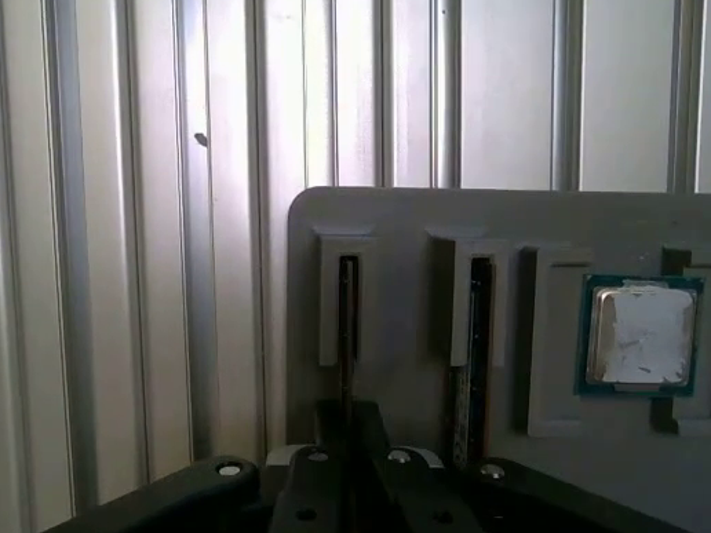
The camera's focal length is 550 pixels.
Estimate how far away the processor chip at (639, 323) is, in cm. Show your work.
Actual size ≈ 3.5 cm
Edges: (638, 392), (641, 278)
Size in pixels = √((641 - 638)² + (392 - 278)²) = 114 px
Depth = focal length · actual size / size in pixels = 550 · 3.5 / 114 = 16.9 cm
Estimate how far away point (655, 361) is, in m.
0.162
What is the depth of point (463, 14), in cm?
17.0
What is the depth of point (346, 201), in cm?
16.5
